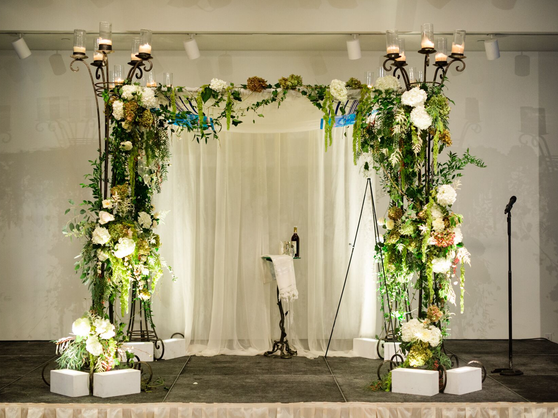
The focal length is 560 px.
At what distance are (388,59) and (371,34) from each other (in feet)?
5.30

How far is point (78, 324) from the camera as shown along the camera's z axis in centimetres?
422

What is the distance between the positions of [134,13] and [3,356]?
12.2 feet

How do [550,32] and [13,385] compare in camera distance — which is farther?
[550,32]

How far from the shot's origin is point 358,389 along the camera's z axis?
4404 mm

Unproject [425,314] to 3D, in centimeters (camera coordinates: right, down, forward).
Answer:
(114, 82, 434)

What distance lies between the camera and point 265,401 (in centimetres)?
403

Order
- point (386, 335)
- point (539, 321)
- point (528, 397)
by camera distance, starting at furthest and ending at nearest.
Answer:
1. point (539, 321)
2. point (386, 335)
3. point (528, 397)

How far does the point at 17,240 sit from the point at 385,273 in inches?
169

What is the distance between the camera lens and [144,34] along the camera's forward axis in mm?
4202

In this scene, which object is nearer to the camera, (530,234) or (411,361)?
(411,361)

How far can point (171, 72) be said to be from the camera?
6.35 metres

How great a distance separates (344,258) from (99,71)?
3.32 m

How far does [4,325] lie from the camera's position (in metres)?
6.43

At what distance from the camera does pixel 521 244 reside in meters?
6.57

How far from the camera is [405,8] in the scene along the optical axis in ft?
18.8

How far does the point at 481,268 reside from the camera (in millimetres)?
6546

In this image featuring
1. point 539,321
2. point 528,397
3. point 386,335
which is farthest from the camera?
point 539,321

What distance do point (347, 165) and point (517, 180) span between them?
7.13 feet

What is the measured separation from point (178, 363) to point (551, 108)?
5125mm

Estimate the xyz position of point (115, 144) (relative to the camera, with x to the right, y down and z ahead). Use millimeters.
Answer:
(-1291, -513, 4396)

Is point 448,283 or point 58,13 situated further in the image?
point 58,13

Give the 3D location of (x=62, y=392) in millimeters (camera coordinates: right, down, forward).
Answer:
(-1633, 1383, 4179)
